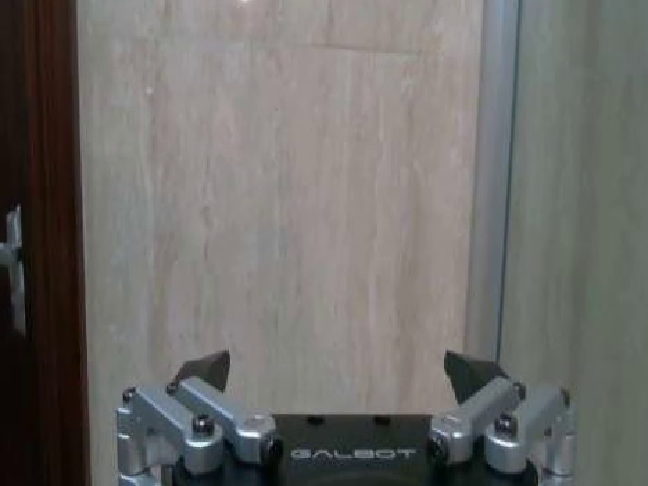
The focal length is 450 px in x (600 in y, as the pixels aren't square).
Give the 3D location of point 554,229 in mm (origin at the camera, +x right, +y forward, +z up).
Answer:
(323, 632, 15)

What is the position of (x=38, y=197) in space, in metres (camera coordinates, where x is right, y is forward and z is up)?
(-0.342, 0.525, 0.041)

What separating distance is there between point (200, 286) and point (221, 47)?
0.228m

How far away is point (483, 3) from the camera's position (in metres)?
0.578

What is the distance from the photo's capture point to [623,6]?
0.598 m

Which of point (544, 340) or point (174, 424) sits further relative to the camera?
point (544, 340)

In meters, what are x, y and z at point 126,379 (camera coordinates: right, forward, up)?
(-0.256, 0.584, -0.133)

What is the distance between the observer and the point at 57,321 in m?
0.546

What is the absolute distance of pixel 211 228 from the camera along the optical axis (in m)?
0.571

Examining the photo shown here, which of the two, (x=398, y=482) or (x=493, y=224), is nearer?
(x=398, y=482)

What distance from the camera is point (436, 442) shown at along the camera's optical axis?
0.128 m

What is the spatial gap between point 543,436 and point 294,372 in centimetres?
49.1

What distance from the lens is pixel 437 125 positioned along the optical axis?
0.592 m

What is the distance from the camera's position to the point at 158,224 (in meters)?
0.562

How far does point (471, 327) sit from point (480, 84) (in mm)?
247

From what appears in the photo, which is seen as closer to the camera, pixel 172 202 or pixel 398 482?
pixel 398 482

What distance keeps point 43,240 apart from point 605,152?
0.745m

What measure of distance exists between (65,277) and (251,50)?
30.8 centimetres

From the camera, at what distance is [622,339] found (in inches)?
26.32

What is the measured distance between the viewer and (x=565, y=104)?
606 mm

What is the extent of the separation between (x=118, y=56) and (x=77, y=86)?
2.17 inches
